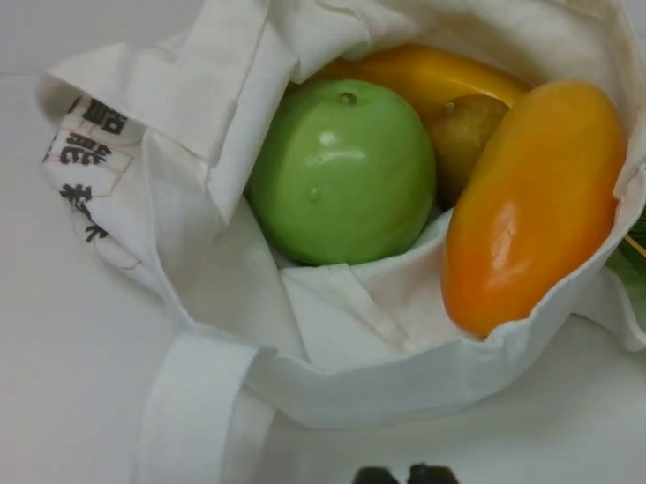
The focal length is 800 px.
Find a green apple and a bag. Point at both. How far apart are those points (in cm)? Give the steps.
Green apple: pixel (341, 177), depth ~ 31.1 cm
Bag: pixel (326, 345), depth ~ 31.9 cm
Offset across the image ~ 6.6 cm
Depth offset = 31.9 - 31.1 = 0.8 cm
Distance = sqrt(offset across the image**2 + depth offset**2) = sqrt(6.6**2 + 0.8**2) = 6.6 cm
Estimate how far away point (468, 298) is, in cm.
28.4
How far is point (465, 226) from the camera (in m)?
0.294
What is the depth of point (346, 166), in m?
0.310
